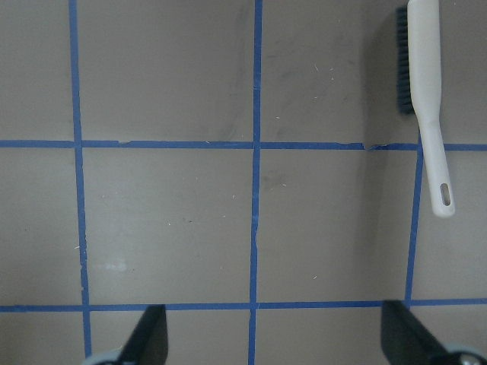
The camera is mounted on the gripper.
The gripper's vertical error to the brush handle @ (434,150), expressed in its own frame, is 7.0 cm up.
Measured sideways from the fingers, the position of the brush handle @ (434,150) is 21.8 cm right.
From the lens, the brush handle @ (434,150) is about 43.3 cm away.
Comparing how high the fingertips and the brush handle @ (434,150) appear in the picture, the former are lower.
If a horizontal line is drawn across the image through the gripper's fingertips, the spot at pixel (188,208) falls above it.
